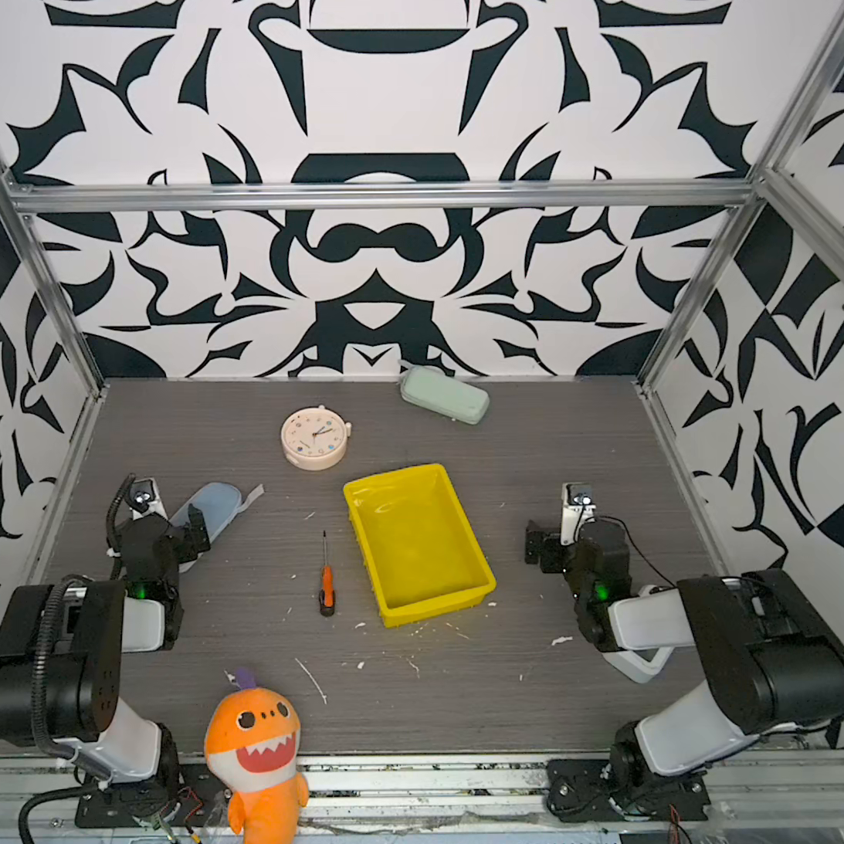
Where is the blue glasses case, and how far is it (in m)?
(219, 503), 1.018 m
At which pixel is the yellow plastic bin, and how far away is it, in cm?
(424, 557), 98.7 cm
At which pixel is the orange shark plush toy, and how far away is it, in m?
(250, 743), 0.713 m
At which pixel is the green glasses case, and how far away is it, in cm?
(428, 388), 119.3 cm
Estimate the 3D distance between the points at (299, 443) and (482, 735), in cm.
56.6
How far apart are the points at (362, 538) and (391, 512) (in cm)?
13.1
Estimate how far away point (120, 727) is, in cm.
57.1
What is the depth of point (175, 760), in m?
0.696
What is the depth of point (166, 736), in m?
0.684
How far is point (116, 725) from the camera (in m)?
0.560
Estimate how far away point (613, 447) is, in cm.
113.2
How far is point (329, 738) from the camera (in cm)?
80.3
